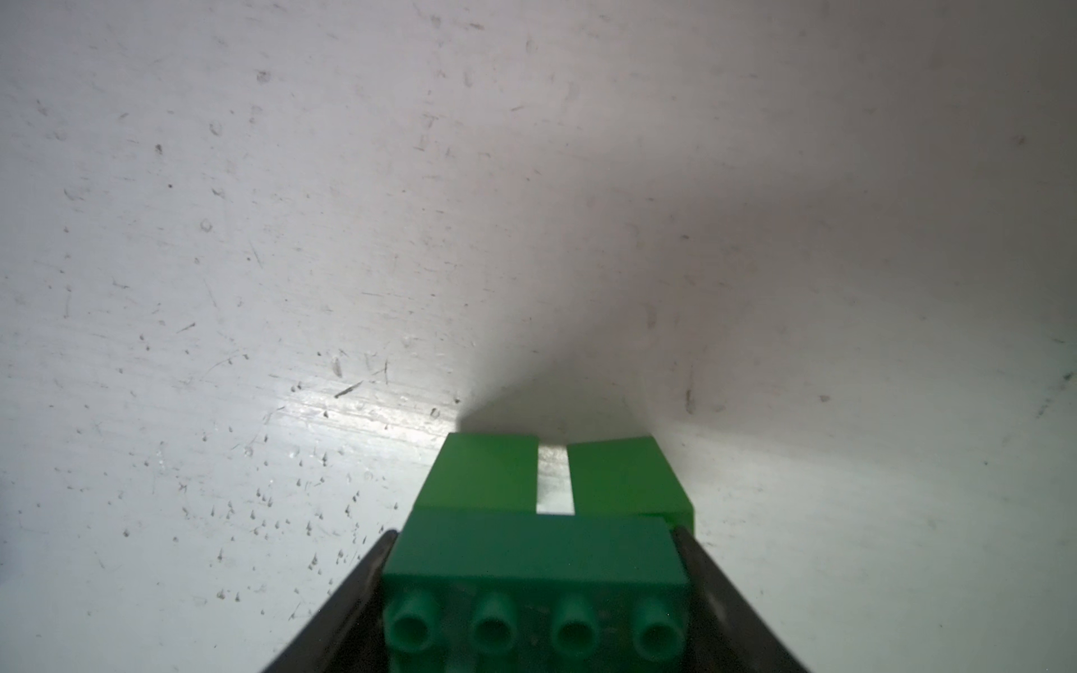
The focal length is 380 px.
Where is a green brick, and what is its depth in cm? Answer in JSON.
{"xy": [514, 592], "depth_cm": 7.1}
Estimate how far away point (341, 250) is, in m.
0.123
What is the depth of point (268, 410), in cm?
13.5
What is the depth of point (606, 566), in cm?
7.4
